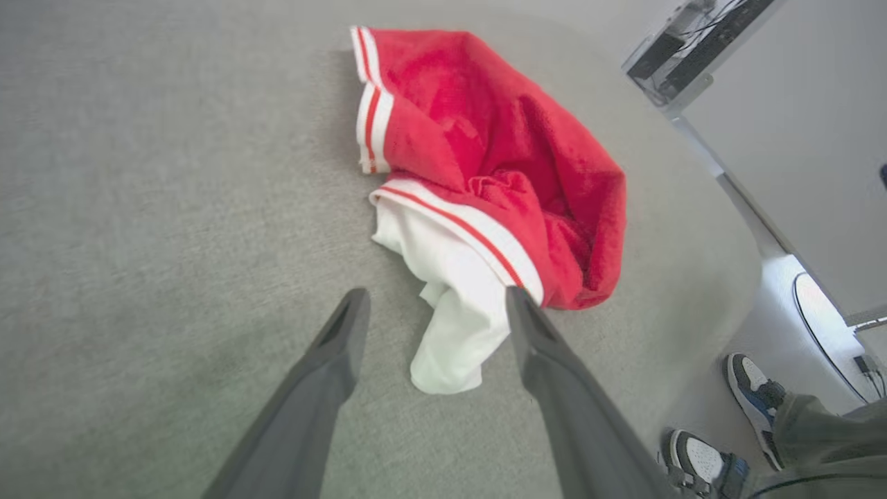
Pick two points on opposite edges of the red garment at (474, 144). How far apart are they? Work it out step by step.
Physical size ≈ 20.3 cm
Opposite edges: (355, 55), (621, 254)
Apparent size = √((621 - 355)² + (254 - 55)²) = 332 px
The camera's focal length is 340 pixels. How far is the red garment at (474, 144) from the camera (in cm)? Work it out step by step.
Distance from the camera = focal length × physical size / apparent size = 340 × 20.3 / 332 = 20.8 cm
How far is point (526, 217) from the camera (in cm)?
17.0
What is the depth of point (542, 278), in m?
0.157
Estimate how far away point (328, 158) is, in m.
0.204
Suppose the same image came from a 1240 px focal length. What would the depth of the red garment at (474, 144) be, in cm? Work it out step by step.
Distance from the camera = focal length × physical size / apparent size = 1240 × 20.3 / 332 = 75.8 cm
